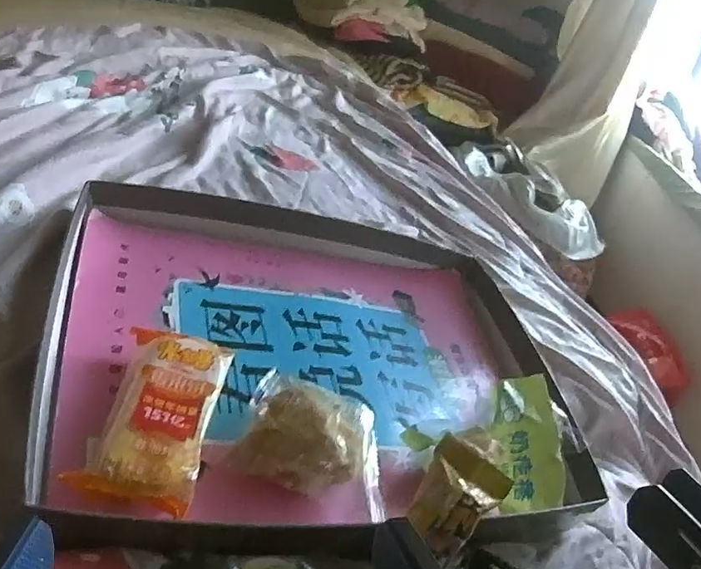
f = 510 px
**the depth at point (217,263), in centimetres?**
31.7 cm

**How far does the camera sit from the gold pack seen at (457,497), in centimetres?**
17.6 cm

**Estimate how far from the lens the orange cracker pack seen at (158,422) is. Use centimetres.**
18.0 cm

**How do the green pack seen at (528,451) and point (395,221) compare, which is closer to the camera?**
the green pack seen at (528,451)

